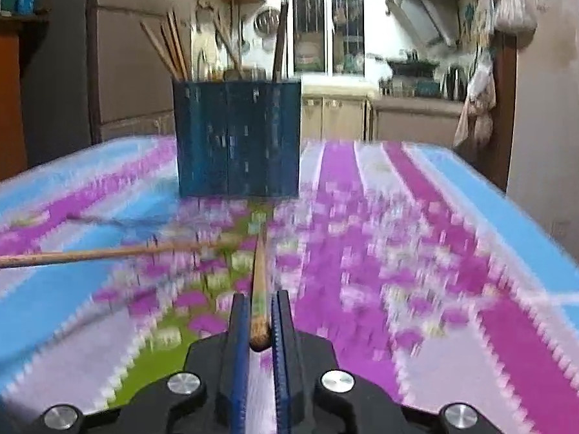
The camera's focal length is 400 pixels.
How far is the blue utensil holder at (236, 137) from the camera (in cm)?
46.2
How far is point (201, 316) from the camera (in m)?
0.239
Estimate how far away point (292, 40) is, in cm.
360.0
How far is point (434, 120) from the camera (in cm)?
167.6
